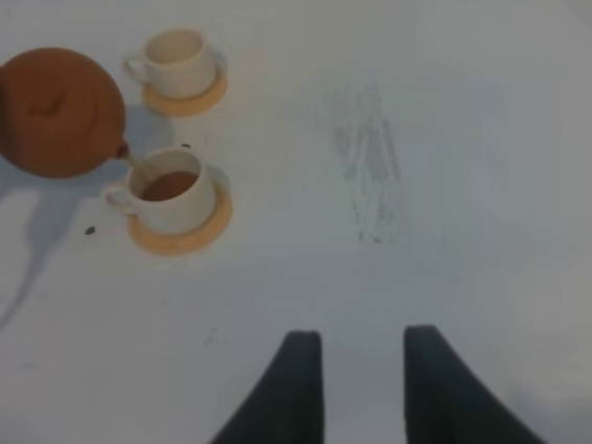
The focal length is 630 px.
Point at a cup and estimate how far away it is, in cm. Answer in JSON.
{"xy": [180, 68], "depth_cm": 49.2}
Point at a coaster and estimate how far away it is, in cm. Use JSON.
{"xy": [193, 240], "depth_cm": 42.2}
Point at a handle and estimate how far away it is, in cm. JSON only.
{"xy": [136, 56], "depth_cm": 50.5}
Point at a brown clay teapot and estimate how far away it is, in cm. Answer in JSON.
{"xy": [61, 103], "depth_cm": 34.6}
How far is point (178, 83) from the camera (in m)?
0.502
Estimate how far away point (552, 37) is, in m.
0.541
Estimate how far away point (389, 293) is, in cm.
38.7
